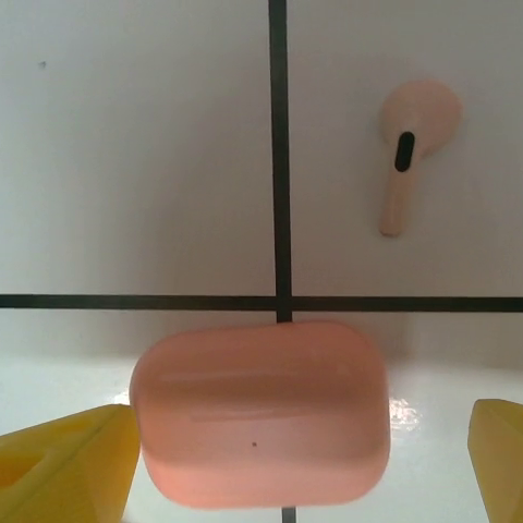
The off-center distance of the coral case seen at (260, 413) from the gripper centerline is 9 mm left.
